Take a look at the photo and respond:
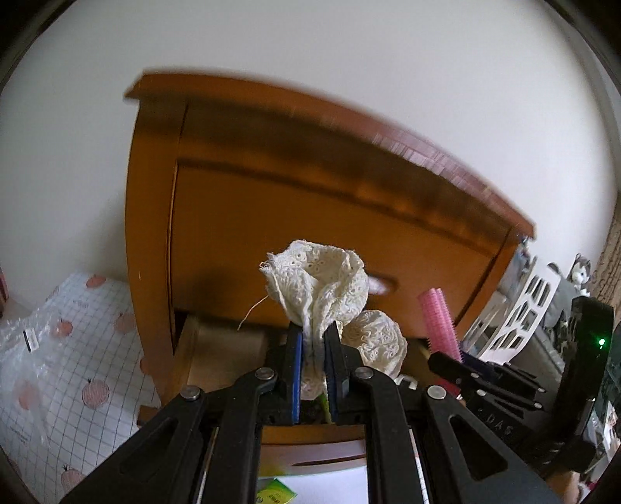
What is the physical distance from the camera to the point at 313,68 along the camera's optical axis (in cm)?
37.7

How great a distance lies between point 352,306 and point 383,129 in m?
0.117

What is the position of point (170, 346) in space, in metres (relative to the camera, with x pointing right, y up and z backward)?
(-0.159, -0.093, -0.230)

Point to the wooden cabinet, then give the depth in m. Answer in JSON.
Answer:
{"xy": [311, 194], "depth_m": 0.179}

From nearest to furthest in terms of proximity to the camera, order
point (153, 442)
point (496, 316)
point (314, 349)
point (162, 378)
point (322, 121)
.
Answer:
1. point (153, 442)
2. point (314, 349)
3. point (322, 121)
4. point (162, 378)
5. point (496, 316)

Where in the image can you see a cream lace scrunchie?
(322, 287)

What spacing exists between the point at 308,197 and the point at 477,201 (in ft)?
0.583

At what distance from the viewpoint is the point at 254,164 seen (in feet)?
0.523

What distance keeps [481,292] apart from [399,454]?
1.036 ft

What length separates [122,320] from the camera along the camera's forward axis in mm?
438

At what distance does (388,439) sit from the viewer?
0.156 feet

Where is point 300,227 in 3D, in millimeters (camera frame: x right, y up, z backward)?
(-7, 31, -194)

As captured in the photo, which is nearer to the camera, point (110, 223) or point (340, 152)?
point (340, 152)

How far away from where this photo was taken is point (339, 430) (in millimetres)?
155

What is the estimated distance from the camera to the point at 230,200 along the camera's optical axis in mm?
172

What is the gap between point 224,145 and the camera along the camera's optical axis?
0.148 m

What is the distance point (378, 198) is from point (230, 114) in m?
0.133

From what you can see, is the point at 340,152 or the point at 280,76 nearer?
the point at 340,152

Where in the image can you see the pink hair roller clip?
(439, 318)

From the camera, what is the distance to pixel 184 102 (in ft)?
0.394
